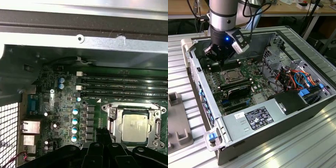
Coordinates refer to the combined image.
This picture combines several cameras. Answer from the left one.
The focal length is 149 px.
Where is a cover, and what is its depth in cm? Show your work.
Pixel: (113, 122)
Opposite edges: (107, 123), (160, 126)
Apparent size = √((160 − 107)² + (126 − 123)²) = 53 px
Physical size ≈ 8.2 cm
Depth = focal length × physical size ÷ apparent size = 149 × 8.2 ÷ 53 = 23.1 cm
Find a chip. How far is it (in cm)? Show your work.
Pixel: (136, 127)
Opposite edges: (135, 114), (135, 142)
Apparent size = 142 − 114 = 28 px
Physical size ≈ 4.3 cm
Depth = focal length × physical size ÷ apparent size = 149 × 4.3 ÷ 28 = 22.9 cm
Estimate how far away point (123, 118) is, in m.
0.23
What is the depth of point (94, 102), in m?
0.23
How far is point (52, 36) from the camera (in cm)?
8.2
